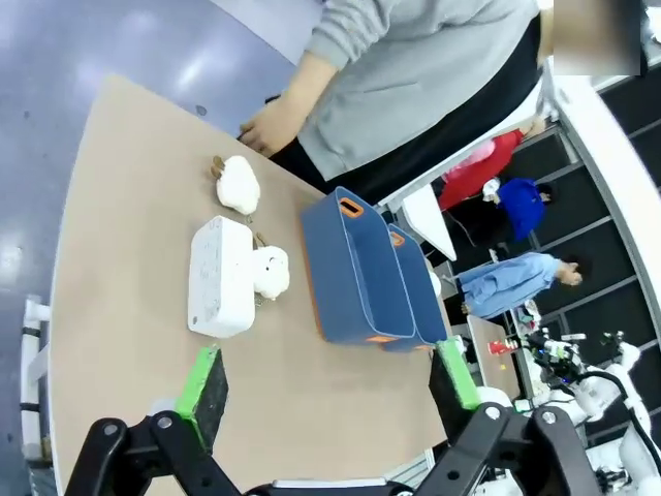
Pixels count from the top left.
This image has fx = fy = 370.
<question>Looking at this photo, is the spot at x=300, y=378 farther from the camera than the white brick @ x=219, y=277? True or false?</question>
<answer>true</answer>
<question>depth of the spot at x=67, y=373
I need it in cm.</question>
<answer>Its depth is about 26.5 cm.</answer>
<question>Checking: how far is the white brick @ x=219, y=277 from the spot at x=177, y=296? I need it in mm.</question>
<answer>It comes to 69 mm.</answer>
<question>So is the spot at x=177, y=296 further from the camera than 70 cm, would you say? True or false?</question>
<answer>false</answer>
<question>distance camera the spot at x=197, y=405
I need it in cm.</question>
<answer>I'd estimate 10.3 cm.</answer>
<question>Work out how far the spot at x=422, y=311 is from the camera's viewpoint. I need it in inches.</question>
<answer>About 35.8 in from the camera.</answer>
